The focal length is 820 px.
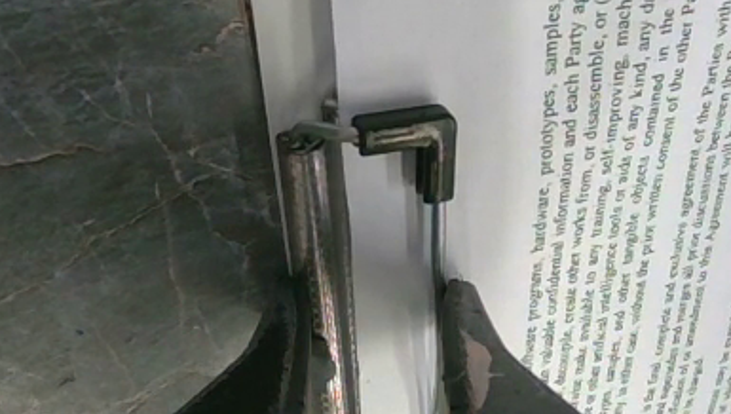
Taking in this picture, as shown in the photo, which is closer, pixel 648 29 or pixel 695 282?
pixel 648 29

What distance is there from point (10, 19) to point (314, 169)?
0.050 meters

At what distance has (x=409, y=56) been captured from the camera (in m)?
0.130

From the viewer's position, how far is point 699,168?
0.164m

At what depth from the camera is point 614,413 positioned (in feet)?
0.640

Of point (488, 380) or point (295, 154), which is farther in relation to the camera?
point (295, 154)

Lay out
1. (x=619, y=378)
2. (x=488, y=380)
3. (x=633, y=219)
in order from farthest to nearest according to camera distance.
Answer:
(x=619, y=378)
(x=633, y=219)
(x=488, y=380)

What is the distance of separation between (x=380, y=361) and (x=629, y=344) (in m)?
0.061

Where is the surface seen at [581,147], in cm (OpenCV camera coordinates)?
(4.0, -1.1, 15.0)

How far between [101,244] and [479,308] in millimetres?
61

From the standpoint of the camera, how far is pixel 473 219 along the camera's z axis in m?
0.151

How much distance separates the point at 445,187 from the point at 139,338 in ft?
0.194

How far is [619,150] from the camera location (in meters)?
0.154

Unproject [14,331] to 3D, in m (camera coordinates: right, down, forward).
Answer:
(-0.057, 0.020, 0.134)

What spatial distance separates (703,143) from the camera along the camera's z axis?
16.0 cm

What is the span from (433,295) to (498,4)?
0.056 meters

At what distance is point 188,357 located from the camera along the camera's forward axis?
0.150 m

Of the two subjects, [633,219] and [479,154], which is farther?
[633,219]

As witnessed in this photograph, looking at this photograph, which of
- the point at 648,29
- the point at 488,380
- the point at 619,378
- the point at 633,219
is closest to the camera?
the point at 488,380

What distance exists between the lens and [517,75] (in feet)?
0.452

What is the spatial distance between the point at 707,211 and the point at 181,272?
10.8 cm

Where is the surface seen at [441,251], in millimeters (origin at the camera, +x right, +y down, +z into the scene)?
(14, 8, 149)

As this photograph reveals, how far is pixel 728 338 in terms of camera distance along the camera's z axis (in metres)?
0.197
